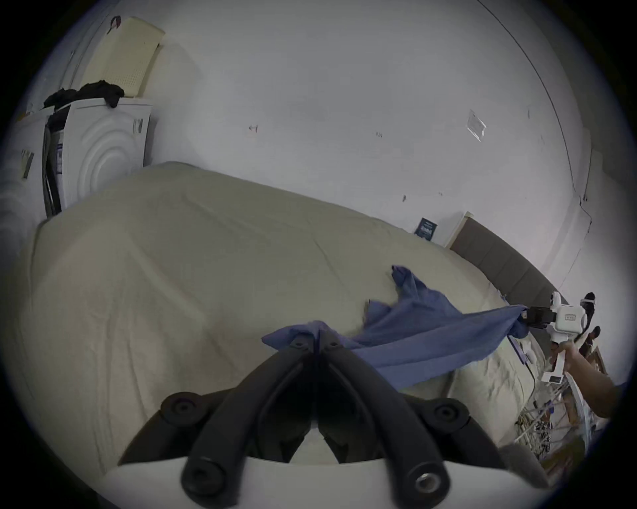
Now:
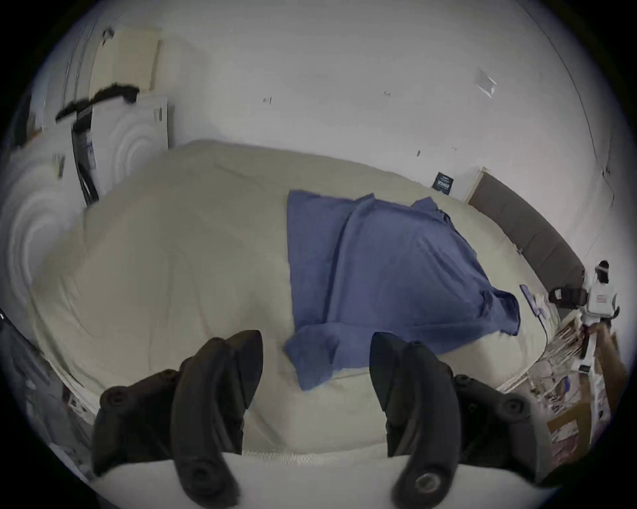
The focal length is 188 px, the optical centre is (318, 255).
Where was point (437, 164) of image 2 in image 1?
[421, 210]
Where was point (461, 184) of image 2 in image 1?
[444, 229]
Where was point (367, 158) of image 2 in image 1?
[351, 202]
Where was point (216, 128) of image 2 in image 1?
[195, 152]
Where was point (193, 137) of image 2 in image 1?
[171, 158]
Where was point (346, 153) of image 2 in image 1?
[329, 195]
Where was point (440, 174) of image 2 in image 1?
[423, 220]
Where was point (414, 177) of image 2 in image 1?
[398, 223]
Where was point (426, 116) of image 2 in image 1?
[416, 160]
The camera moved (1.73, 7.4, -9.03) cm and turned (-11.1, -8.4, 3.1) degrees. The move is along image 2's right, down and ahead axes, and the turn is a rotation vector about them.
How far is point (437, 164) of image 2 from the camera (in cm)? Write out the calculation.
In image 1: (421, 210)
Lens distortion: too large to triangulate
Estimated depth ≈ 104.4 cm
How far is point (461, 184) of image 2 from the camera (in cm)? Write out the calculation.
In image 1: (444, 229)
Lens distortion: too large to triangulate
Estimated depth ≈ 112.9 cm
